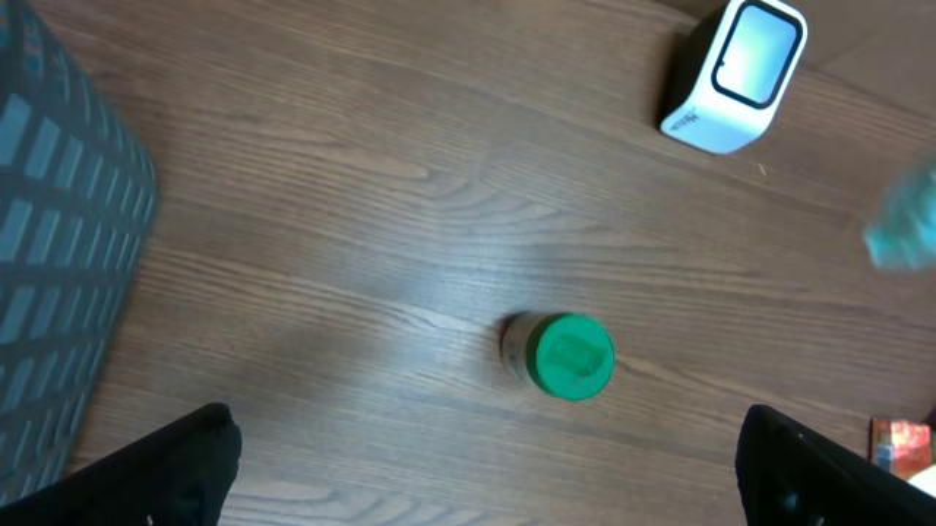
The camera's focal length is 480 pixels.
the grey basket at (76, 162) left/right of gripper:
left
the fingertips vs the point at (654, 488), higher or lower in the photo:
higher
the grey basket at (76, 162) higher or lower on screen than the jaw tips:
higher
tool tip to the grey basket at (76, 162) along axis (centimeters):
15.3
